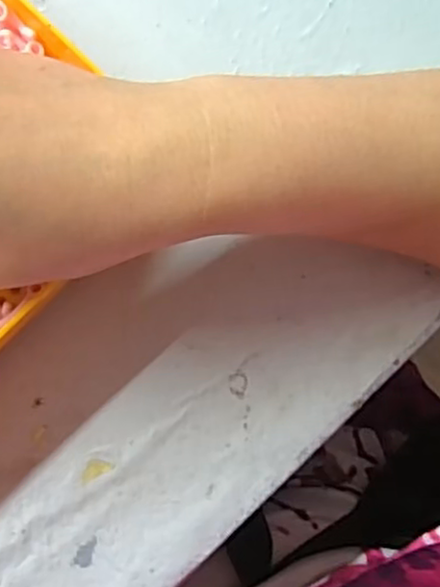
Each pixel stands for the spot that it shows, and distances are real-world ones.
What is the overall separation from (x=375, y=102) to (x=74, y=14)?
13.5 cm

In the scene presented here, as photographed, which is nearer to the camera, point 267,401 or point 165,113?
point 165,113

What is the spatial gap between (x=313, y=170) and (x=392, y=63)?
11.4cm

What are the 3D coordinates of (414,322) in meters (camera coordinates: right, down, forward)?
(0.074, 0.011, 0.277)

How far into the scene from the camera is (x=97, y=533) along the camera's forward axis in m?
0.253

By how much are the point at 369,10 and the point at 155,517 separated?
22.3 cm

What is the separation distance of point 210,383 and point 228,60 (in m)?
0.132

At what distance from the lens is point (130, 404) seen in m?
0.258

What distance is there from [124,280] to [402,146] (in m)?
0.113

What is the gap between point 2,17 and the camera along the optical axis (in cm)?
23.1

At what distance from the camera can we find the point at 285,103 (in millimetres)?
197

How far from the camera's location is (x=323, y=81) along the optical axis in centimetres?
20.6

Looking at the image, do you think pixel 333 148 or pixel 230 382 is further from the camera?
pixel 230 382

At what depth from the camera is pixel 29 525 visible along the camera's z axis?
249mm

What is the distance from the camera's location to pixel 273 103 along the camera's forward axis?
0.196 m

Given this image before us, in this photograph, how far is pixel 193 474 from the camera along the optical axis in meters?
0.260

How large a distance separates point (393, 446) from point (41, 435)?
0.788 ft

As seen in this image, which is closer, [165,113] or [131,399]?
[165,113]

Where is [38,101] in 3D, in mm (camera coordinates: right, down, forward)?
(-53, -56, 184)

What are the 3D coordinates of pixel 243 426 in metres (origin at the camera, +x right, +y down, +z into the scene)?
(0.007, 0.051, 0.264)

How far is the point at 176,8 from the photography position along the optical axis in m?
0.271
